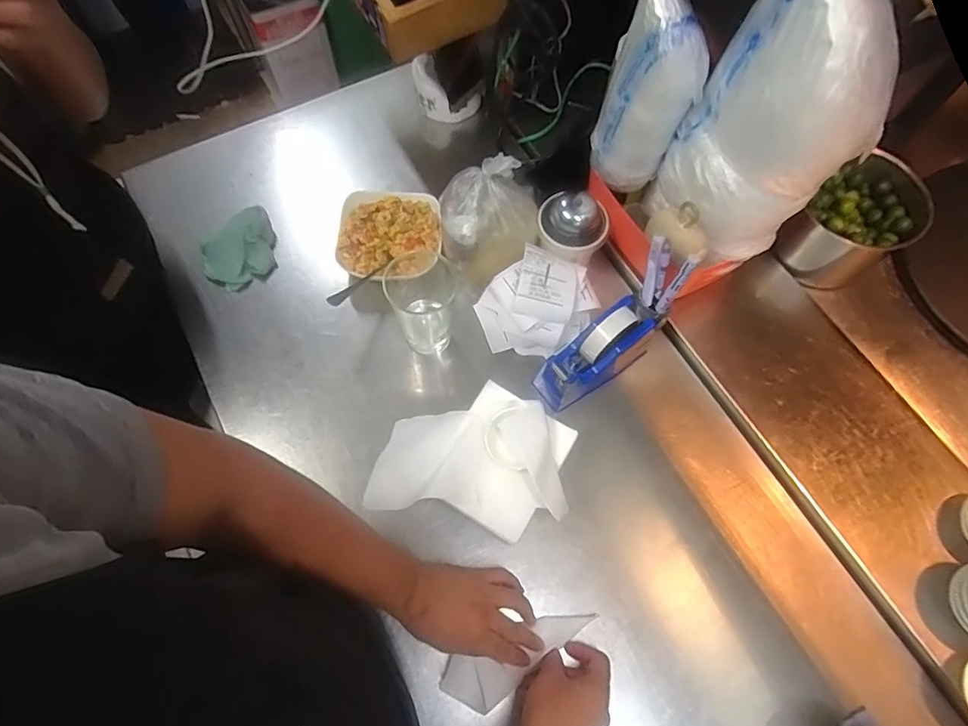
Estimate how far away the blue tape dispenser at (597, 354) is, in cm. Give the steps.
Edges: (543, 405), (653, 312)
Real size ≈ 18.9 cm
Size in the image = √((653 - 543)² + (405 - 312)²) = 144 px
Focal length ≈ 530 px
Depth = focal length · real size / size in the image = 530 · 18.9 / 144 = 69.6 cm
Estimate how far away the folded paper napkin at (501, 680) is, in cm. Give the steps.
Edges: (472, 712), (594, 614)
Real size ≈ 17.3 cm
Size in the image = √((594 - 472)² + (712 - 614)²) = 156 px
Depth = focal length · real size / size in the image = 530 · 17.3 / 156 = 58.8 cm
